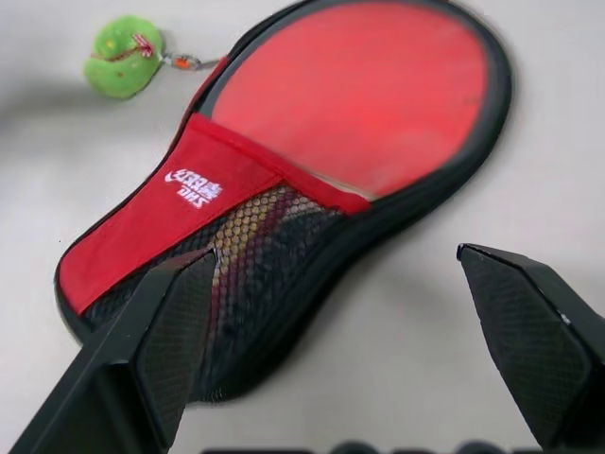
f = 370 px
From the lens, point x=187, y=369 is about 7.9 centimeters away.
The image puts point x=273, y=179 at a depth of 17.9 centimeters.
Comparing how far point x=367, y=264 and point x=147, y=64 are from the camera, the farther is point x=147, y=64.
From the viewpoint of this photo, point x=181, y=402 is 7.5 centimeters away.
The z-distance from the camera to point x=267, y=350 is 15.4 centimeters.
